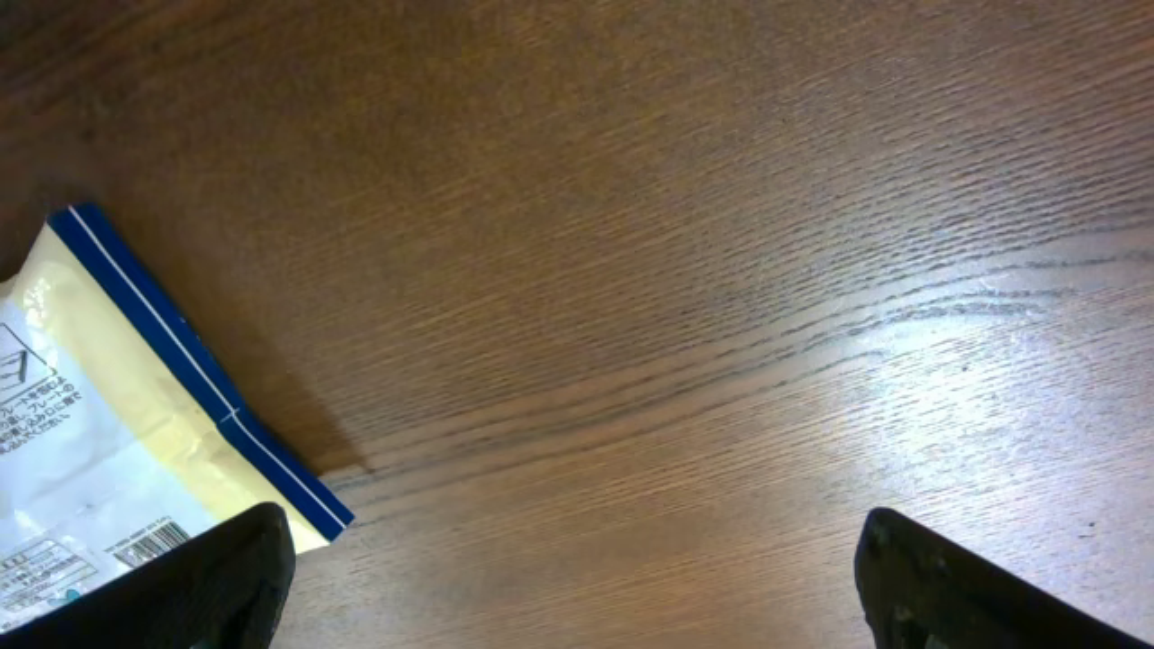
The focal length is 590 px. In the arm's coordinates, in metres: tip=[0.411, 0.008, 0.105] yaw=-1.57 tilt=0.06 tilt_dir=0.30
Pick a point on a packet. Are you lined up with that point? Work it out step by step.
Packet: at (141, 457)
Going straight down, the gripper lands at: (579, 304)
Offset right in the image ≈ -0.155 m
Offset up in the image ≈ -0.054 m
Image right, in the arm's axes = (cos(yaw), sin(yaw)) = (cos(-1.57), sin(-1.57)) = (0.001, -1.000)
Image up, in the arm's axes = (-sin(yaw), cos(yaw)) = (1.000, 0.001)
Move = offset right × image right + offset up × image up = -0.155 × (0.001, -1.000) + (-0.054) × (1.000, 0.001) = (-0.054, 0.155) m
New position = tip + move = (0.411, 0.008) + (-0.054, 0.155) = (0.357, 0.163) m
Distance to move = √((-0.054)² + 0.155²) = 0.164 m
Lined up (within 0.02 m)? 0.164 ≥ 0.02, so no
